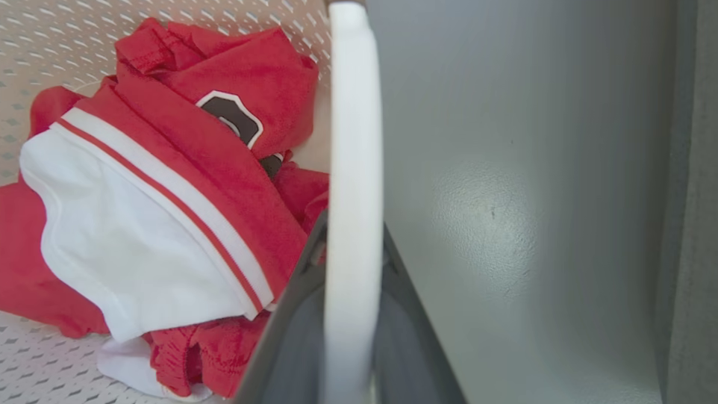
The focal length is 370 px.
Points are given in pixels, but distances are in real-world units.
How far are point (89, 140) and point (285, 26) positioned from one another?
0.116m

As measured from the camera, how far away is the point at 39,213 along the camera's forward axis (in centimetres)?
19.8

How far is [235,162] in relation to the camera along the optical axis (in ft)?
0.595

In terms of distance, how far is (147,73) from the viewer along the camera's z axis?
18.7 cm

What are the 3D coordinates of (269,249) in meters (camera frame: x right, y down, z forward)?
(-0.046, 0.024, 0.185)

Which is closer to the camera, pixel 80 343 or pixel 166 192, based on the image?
pixel 166 192

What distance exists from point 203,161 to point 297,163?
5.6 centimetres

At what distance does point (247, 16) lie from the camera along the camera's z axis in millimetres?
181

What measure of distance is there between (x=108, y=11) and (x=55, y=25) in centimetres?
3.7

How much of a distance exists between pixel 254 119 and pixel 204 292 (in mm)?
92

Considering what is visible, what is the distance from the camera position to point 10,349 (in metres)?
0.205

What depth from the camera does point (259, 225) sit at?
0.598ft

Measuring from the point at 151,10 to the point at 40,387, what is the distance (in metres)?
0.217

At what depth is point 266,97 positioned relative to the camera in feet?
0.627

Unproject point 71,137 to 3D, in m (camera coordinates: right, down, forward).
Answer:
(-0.148, -0.033, 0.175)

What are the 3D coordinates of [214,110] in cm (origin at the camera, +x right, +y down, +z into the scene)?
(-7.6, -4.8, 18.6)

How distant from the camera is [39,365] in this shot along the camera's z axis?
20.2 centimetres

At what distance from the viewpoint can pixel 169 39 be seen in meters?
0.186

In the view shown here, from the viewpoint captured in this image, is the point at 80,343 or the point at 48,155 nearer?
the point at 48,155

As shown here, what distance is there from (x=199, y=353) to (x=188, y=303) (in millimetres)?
34
